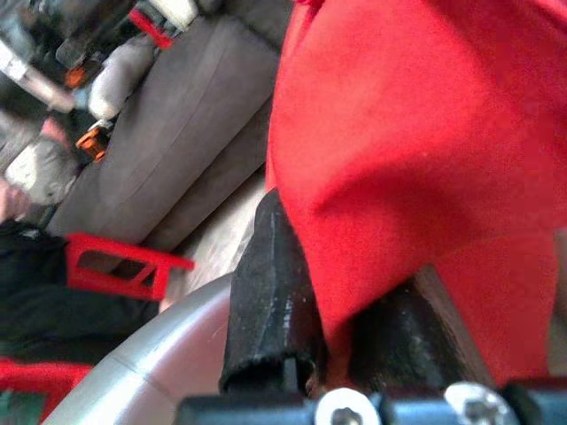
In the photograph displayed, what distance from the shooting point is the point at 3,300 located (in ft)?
2.704

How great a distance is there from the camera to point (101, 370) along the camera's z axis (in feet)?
0.948

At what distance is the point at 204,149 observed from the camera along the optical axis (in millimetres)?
937

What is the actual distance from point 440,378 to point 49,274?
1.082 meters

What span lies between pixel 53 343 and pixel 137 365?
2.538 feet

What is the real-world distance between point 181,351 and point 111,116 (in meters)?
0.775

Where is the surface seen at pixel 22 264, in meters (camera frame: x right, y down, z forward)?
(-0.656, 0.150, 0.898)

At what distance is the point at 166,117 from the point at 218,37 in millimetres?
234

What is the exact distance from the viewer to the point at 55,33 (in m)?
0.207

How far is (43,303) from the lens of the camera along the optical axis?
2.796 feet

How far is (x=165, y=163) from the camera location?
95.5 cm

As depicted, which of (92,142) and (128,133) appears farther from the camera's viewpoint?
(92,142)

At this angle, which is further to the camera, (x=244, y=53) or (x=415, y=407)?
(x=244, y=53)

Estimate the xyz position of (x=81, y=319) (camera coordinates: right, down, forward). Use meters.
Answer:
(-0.502, 0.285, 0.888)

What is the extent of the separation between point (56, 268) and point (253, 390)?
3.548 ft

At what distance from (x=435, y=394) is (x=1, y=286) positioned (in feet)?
3.482

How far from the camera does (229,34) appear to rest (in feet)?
2.555

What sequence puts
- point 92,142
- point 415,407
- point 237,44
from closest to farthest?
point 415,407, point 237,44, point 92,142

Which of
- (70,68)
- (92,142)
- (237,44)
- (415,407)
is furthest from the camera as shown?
(92,142)

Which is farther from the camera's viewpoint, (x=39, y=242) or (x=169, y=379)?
(x=39, y=242)

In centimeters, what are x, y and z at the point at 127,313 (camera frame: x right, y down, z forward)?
(-41.5, 29.0, 95.0)

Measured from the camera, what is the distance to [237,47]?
0.788m

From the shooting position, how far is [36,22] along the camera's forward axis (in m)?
0.202
